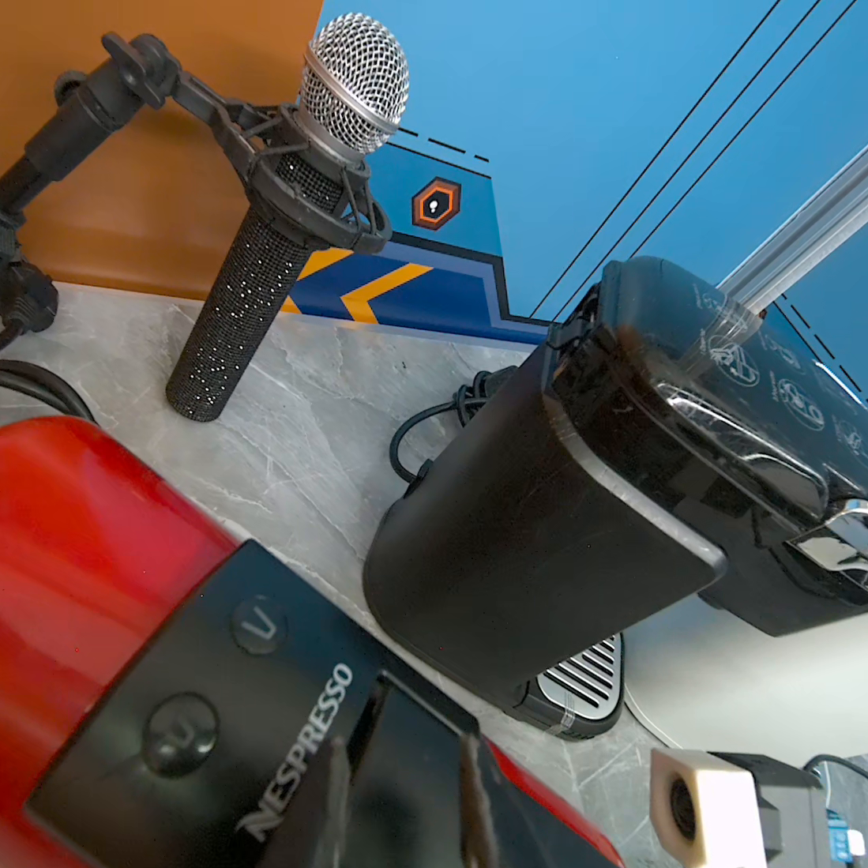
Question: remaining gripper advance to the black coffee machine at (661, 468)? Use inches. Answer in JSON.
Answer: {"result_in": 4.8}

